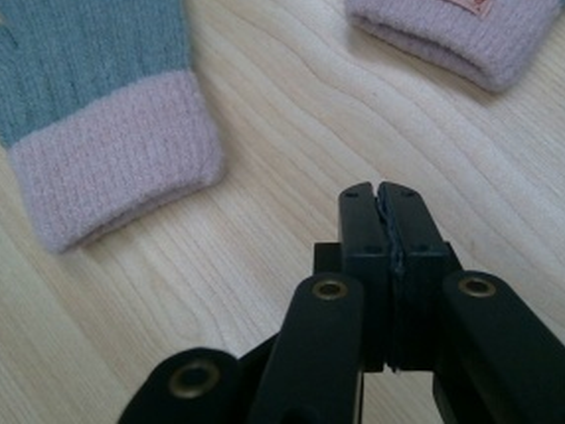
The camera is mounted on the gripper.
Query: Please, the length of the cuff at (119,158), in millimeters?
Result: 80
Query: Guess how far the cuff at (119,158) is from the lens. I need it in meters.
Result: 0.173
